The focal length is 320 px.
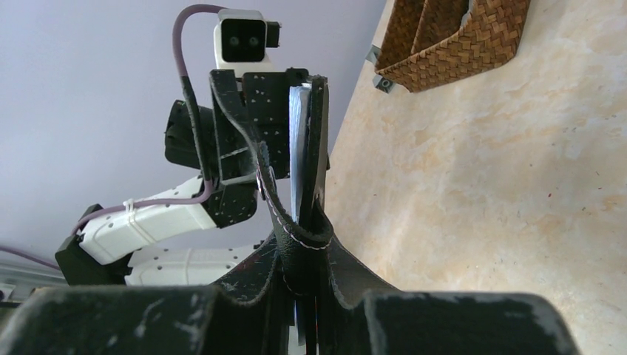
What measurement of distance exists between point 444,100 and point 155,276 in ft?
1.606

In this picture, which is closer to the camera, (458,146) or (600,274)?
(600,274)

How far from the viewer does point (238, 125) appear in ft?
0.797

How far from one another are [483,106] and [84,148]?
75.0cm

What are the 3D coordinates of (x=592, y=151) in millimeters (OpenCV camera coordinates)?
(231, -24, 262)

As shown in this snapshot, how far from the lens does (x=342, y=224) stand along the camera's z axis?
62.3cm

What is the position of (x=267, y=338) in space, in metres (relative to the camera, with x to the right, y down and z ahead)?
(-0.008, 0.026, 0.053)

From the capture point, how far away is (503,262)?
11.94 inches

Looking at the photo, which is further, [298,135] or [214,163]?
[214,163]

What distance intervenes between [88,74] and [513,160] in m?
0.765

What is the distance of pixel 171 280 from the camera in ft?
1.548

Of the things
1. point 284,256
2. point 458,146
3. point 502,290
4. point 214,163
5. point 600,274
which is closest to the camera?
point 284,256

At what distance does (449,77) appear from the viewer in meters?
0.436

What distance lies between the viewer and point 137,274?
0.462 meters

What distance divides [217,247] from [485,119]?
0.661 meters

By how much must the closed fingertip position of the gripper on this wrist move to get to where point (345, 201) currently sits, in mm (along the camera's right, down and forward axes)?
(68, 23, 490)

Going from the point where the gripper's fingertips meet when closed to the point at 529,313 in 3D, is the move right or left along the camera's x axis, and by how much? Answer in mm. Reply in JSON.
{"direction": "right", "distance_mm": 26}

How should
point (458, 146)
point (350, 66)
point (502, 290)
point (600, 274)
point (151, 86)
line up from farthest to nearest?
point (350, 66)
point (151, 86)
point (458, 146)
point (502, 290)
point (600, 274)

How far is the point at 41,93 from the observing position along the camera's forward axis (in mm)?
632

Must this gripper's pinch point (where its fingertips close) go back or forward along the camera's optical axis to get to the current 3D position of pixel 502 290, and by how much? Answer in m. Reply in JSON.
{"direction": "forward", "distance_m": 0.147}

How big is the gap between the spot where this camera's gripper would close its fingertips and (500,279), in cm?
24.8

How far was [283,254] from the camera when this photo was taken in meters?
0.093

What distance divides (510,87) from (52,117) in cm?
80.8

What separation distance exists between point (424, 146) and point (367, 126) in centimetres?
20.1

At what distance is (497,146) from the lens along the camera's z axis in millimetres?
349

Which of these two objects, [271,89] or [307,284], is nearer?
[307,284]

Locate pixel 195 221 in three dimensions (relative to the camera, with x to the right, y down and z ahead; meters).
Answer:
(-0.153, 0.054, 0.413)
